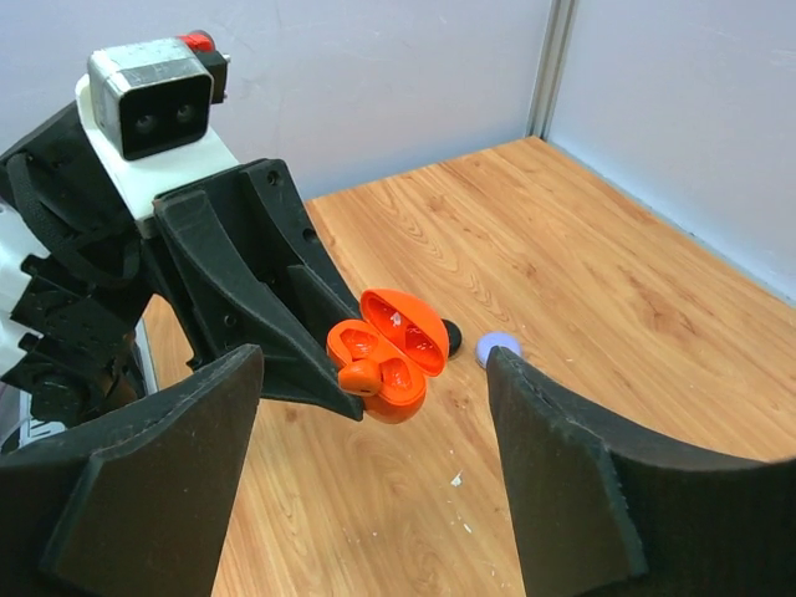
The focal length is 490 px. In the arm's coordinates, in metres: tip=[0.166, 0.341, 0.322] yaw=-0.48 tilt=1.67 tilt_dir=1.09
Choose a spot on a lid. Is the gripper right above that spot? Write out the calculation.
Lid: pixel (404, 320)
Going straight down, the gripper lands: below the image
Error right in the image ≈ 0.011 m
Error up in the image ≈ 0.041 m
Image right, in the arm's axes = (cos(yaw), sin(yaw)) = (cos(-0.48), sin(-0.48)) = (0.887, -0.462)
Image up, in the arm's axes = (-sin(yaw), cos(yaw)) = (0.462, 0.887)
Move = error right × image right + error up × image up = 0.011 × (0.887, -0.462) + 0.041 × (0.462, 0.887) = (0.029, 0.031) m
New position = tip + move = (0.166, 0.341) + (0.029, 0.031) = (0.195, 0.372) m
Length of the move = √(0.029² + 0.031²) = 0.042 m
Lined up (within 0.02 m)? 0.042 ≥ 0.02, so no
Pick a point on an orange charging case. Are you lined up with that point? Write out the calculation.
Orange charging case: pixel (386, 353)
Going straight down, the gripper lands: below the image
Error right in the image ≈ 0.004 m
Error up in the image ≈ 0.030 m
Image right, in the arm's axes = (cos(yaw), sin(yaw)) = (cos(-0.48), sin(-0.48)) = (0.887, -0.462)
Image up, in the arm's axes = (-sin(yaw), cos(yaw)) = (0.462, 0.887)
Move = error right × image right + error up × image up = 0.004 × (0.887, -0.462) + 0.030 × (0.462, 0.887) = (0.017, 0.025) m
New position = tip + move = (0.166, 0.341) + (0.017, 0.025) = (0.183, 0.366) m
Length of the move = √(0.017² + 0.025²) = 0.030 m
Lined up (within 0.02 m)? 0.030 ≥ 0.02, so no
